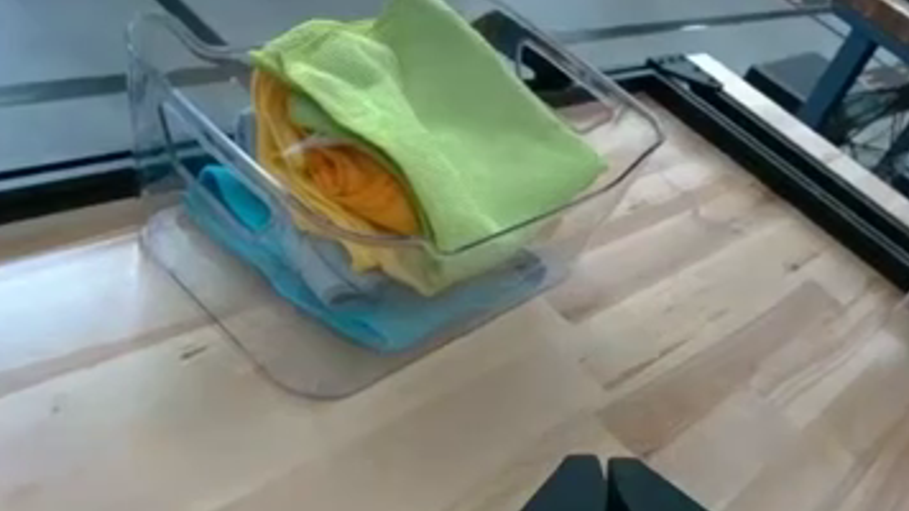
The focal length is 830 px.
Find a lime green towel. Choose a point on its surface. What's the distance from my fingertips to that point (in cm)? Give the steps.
Where the fingertips would meet: at (619, 500), depth ≈ 11.0 cm
Lime green towel: at (402, 75), depth ≈ 44.1 cm
Forward = object depth - fingertip depth = 44.1 - 11.0 = 33.1 cm
Right of the fingertips ≈ -8.5 cm
Down from the fingertips ≈ -16.8 cm
Total distance = sqrt(forward^2 + right^2 + down^2) = sqrt(33.1^2 + (-8.5)^2 + (-16.8)^2) = 38.1 cm
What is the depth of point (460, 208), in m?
0.393
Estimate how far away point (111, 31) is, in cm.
215.3
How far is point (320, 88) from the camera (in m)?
0.393
